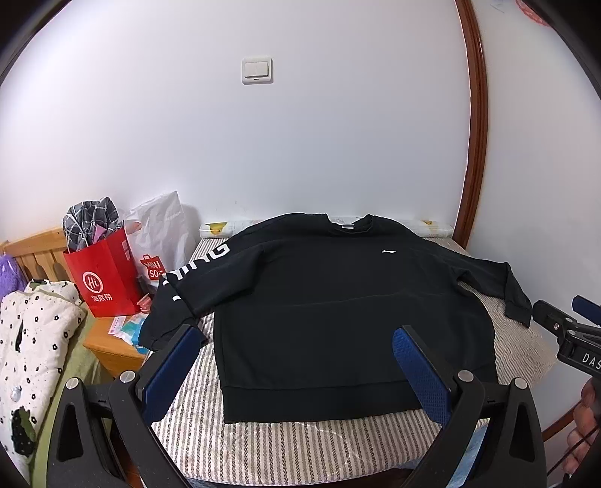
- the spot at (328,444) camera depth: 8.5 in
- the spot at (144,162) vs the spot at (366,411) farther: the spot at (144,162)
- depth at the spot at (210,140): 23.1 in
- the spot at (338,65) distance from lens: 19.5 in
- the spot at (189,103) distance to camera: 20.4 in
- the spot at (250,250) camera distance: 22.0 in
